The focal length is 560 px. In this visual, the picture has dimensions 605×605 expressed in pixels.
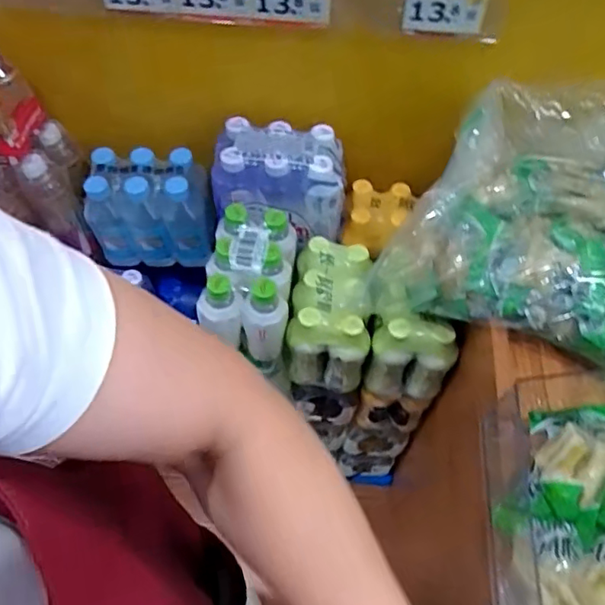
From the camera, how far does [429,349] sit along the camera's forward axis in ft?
2.334

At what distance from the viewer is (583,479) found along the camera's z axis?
0.475m

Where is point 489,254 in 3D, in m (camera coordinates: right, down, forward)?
(0.204, -0.052, 0.609)

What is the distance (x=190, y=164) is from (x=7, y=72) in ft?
0.816

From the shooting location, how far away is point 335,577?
273 mm

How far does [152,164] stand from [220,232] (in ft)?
0.532

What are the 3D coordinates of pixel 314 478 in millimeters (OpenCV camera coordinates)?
(6, 89, 280)

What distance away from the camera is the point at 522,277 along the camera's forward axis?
1.953 ft

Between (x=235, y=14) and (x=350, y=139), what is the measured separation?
0.292m

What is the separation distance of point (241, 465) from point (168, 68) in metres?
0.681

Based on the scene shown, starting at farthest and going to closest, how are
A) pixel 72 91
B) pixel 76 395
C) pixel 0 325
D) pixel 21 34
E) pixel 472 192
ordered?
pixel 72 91 → pixel 21 34 → pixel 472 192 → pixel 76 395 → pixel 0 325

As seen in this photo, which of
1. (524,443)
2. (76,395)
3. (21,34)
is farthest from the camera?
(21,34)

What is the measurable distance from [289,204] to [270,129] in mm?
101

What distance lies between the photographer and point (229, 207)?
742 millimetres

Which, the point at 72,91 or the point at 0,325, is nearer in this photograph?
the point at 0,325

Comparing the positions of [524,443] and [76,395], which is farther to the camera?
[524,443]

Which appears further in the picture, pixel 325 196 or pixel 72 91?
pixel 72 91

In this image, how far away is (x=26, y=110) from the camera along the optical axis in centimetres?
73.1

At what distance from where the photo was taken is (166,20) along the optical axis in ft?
2.253

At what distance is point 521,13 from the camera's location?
0.731 metres

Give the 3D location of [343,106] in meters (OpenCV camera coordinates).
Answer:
(0.061, -0.295, 0.841)

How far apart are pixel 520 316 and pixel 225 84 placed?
54.1cm

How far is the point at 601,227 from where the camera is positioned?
1.998ft
